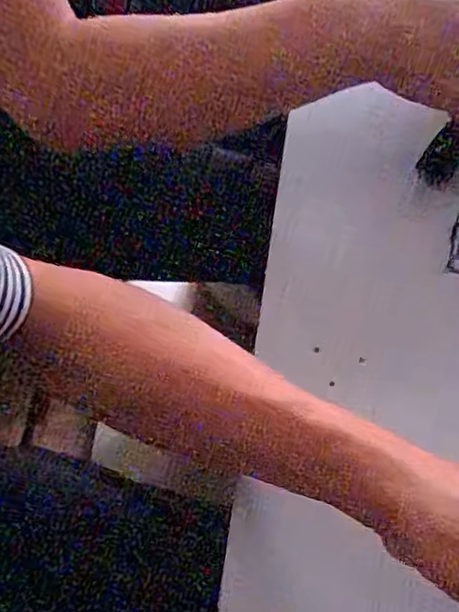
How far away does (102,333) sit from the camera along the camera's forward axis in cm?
28.3

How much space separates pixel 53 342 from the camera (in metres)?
0.29

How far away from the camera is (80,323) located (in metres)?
0.29

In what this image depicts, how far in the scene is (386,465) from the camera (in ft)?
0.73
